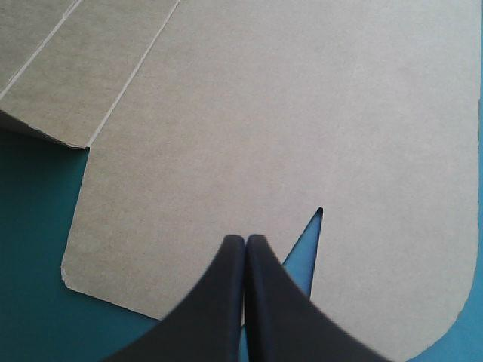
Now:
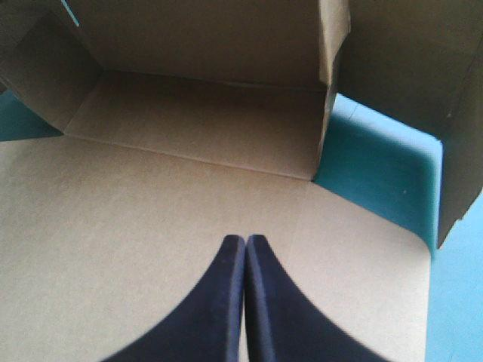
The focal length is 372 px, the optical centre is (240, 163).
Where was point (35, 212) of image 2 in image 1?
out of view
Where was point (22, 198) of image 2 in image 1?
out of view
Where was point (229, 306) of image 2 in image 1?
on the gripper
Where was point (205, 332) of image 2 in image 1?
on the gripper
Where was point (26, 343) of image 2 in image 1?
out of view
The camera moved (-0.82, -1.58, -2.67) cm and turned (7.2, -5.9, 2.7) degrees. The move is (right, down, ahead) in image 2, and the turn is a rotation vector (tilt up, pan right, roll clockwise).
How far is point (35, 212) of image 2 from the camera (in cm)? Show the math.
Match in image 1: out of view, so can't triangulate
Depth by eye ≈ 34.0 cm
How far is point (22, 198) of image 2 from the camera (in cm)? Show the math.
Match in image 1: out of view, so can't triangulate
Depth by eye ≈ 35.1 cm
